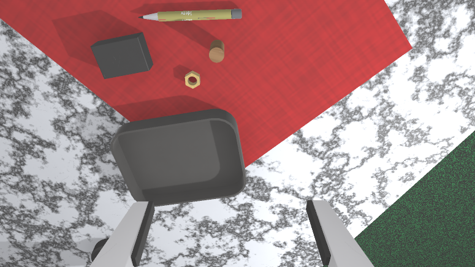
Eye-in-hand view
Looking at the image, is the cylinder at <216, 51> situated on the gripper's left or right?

left

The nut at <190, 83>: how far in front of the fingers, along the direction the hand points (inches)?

11.4 in

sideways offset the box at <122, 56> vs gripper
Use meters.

0.130 m to the left

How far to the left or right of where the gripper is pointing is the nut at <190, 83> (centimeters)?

5.2 cm to the left

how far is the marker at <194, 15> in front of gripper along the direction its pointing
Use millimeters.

283 mm

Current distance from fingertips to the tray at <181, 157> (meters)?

0.352 m

